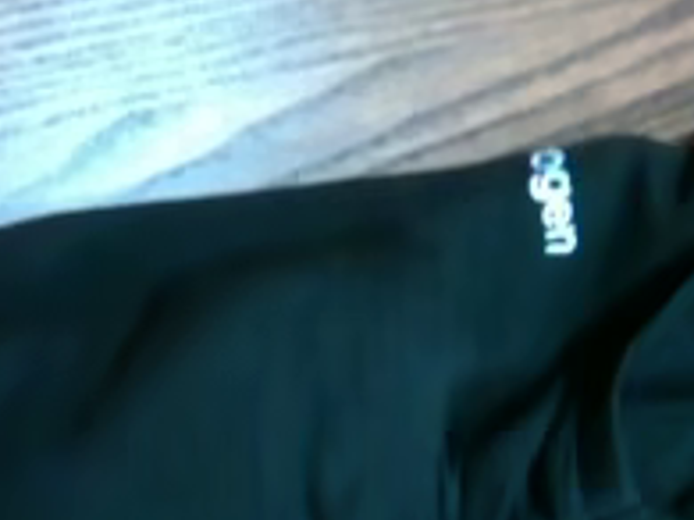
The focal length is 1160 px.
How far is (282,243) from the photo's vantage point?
1.116 ft

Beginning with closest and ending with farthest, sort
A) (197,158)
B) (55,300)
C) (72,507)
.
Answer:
(72,507)
(55,300)
(197,158)

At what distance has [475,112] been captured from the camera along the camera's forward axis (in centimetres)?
38.3

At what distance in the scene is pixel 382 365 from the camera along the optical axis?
316 mm

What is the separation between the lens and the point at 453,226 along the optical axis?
0.357 m

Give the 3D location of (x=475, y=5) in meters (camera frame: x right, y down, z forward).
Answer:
(0.036, -0.077, 0.382)

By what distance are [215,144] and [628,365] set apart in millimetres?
133

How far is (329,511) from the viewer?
31.7 cm

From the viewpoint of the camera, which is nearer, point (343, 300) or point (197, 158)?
point (343, 300)

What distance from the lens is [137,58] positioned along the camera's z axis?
345 millimetres

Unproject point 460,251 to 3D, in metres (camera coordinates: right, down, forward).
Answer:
(0.031, -0.002, 0.356)

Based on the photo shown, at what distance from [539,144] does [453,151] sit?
0.028m

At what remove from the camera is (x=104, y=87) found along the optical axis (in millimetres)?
342

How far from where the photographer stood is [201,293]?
314mm

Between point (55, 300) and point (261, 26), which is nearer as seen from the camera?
point (55, 300)

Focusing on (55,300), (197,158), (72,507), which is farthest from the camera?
(197,158)

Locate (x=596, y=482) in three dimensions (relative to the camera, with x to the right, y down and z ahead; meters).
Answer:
(0.068, 0.064, 0.345)

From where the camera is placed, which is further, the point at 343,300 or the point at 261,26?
the point at 261,26

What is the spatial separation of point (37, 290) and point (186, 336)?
47 millimetres

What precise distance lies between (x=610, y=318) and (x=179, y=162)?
0.441 feet

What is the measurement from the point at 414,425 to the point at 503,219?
0.243 ft

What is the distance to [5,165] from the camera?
33.2 centimetres

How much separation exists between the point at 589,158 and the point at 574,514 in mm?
105
